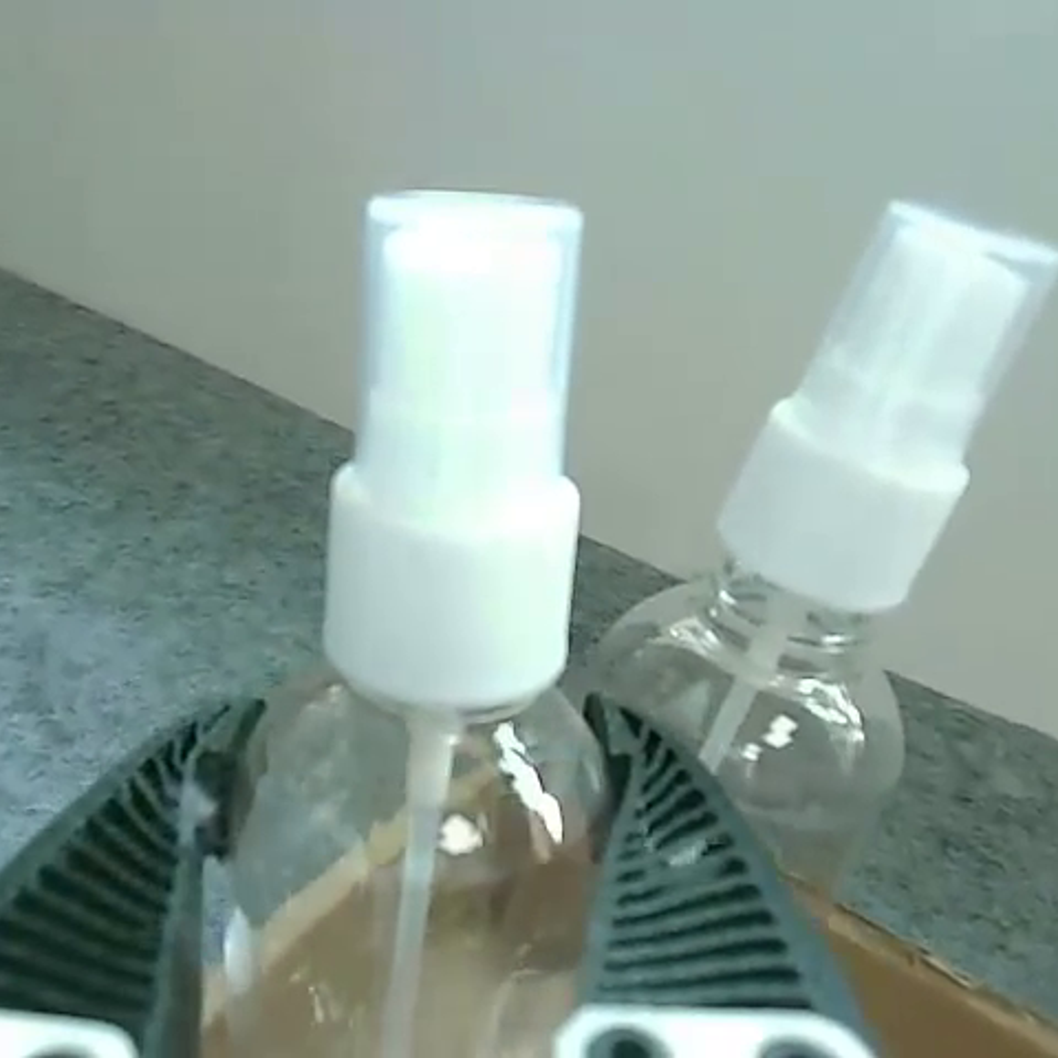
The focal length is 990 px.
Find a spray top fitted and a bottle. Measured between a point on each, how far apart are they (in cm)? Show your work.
Spray top fitted: at (851, 479), depth ~ 10.7 cm
Bottle: at (750, 662), depth ~ 12.2 cm
Difference in the image plane ~ 2.2 cm
Depth difference = 12.2 - 10.7 = 1.5 cm
Distance = sqrt(difference in the image plane**2 + depth difference**2) = sqrt(2.2**2 + 1.5**2) = 2.7 cm
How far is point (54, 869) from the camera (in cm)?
8.8
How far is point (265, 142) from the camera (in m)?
0.378
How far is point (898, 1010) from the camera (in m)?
0.156
